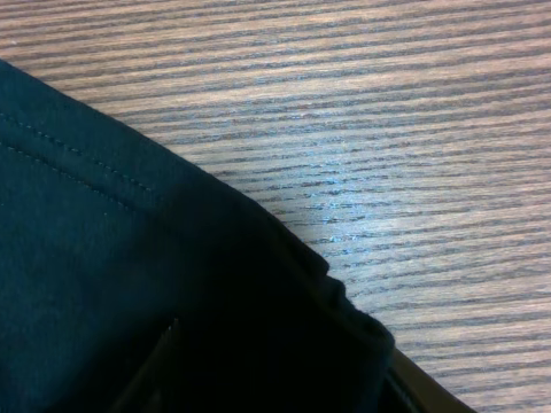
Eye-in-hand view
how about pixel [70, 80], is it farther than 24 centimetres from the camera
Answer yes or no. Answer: No
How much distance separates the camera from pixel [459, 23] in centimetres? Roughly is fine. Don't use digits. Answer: Eleven centimetres
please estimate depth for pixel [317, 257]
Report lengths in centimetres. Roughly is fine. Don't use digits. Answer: Ten centimetres
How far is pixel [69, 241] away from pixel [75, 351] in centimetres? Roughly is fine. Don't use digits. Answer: Three centimetres
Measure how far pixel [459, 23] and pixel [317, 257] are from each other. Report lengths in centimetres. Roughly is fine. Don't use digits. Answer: Eight centimetres
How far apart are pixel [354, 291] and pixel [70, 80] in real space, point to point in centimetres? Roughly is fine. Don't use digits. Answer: Ten centimetres
